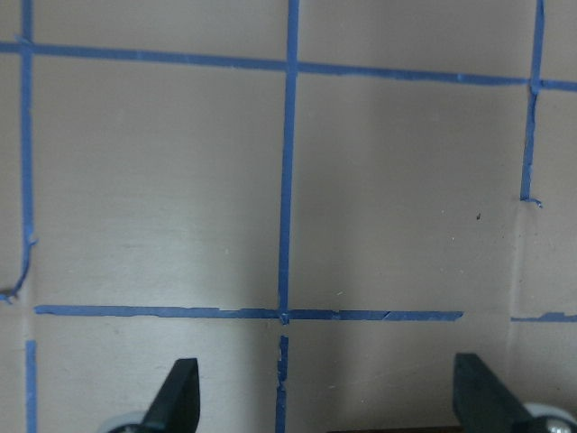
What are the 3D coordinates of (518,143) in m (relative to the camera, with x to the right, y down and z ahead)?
(0.246, -0.078, 0.452)

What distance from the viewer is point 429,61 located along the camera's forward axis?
0.444 meters

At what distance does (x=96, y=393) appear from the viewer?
0.427 meters

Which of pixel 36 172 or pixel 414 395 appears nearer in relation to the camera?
pixel 36 172

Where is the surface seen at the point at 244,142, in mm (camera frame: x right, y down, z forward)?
(-50, -76, 433)

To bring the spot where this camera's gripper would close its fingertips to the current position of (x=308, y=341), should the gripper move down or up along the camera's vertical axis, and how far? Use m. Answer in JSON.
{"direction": "down", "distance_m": 0.074}

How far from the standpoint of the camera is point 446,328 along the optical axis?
45.0 centimetres

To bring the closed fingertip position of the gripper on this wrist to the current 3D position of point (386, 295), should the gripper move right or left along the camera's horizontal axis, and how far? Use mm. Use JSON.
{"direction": "right", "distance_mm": 88}

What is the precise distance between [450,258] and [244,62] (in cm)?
29.9

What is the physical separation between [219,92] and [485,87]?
0.284 metres

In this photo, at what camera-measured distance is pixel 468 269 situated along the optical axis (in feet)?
1.477

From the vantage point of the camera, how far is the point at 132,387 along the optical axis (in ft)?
1.409

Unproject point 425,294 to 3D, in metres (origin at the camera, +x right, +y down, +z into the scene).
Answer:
(0.142, 0.085, 0.447)

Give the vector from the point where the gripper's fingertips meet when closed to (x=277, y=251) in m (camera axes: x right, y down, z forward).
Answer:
(-0.028, -0.021, 0.277)

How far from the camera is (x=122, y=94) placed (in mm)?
423

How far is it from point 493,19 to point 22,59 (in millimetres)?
488

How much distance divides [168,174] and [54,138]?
4.67 inches

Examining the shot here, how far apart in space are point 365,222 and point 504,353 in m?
0.210

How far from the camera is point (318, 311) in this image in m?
0.441

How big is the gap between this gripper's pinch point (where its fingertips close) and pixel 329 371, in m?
0.302

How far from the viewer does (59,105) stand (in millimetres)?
420

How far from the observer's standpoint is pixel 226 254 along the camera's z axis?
1.424 feet

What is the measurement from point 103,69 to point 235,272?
24.7 cm
